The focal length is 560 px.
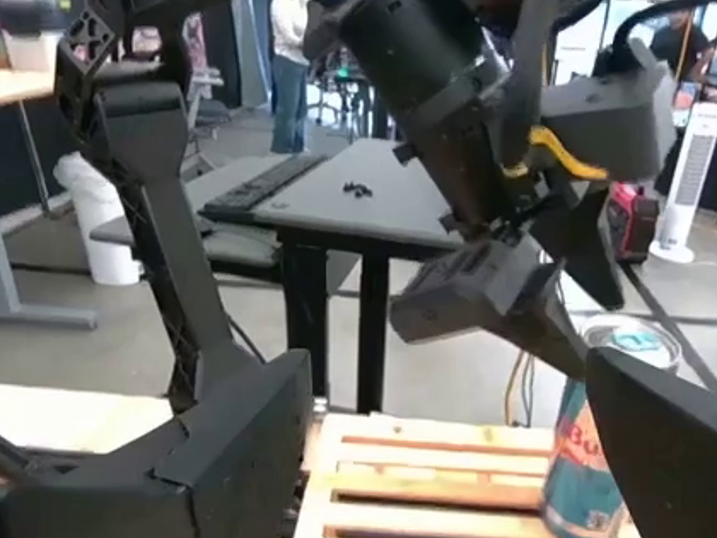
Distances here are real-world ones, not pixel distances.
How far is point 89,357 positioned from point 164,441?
90.96 inches

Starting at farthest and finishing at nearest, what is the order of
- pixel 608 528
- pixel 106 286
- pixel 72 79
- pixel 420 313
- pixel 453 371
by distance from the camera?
pixel 106 286, pixel 453 371, pixel 72 79, pixel 608 528, pixel 420 313

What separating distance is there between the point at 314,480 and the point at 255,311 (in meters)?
2.19

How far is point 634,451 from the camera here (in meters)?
0.09

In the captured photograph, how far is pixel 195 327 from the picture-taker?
1.455 ft

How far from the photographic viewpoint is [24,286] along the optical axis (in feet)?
8.69

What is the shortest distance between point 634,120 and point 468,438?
0.27m

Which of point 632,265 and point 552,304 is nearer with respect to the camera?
point 552,304

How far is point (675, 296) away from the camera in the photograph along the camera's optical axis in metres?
2.74

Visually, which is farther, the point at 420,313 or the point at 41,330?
the point at 41,330

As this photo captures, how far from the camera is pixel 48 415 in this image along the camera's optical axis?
0.67 meters

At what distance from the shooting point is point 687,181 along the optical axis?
311.0 cm

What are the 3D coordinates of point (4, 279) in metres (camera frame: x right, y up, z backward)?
(-1.400, -0.041, -2.309)

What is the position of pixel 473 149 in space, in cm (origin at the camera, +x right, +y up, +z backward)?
(5.1, 5.2, -23.9)

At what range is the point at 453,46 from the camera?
0.752 feet

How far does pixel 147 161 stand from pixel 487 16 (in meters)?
0.29

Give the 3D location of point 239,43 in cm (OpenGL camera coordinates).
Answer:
(-97.0, 186.8, -467.8)

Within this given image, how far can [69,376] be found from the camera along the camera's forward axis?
204.6 cm

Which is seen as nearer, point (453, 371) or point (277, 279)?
point (277, 279)

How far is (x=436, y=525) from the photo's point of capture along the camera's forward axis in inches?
13.20

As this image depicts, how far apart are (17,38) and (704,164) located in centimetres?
344.2

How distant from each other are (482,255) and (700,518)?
0.514ft

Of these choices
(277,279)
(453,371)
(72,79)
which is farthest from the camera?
(453,371)
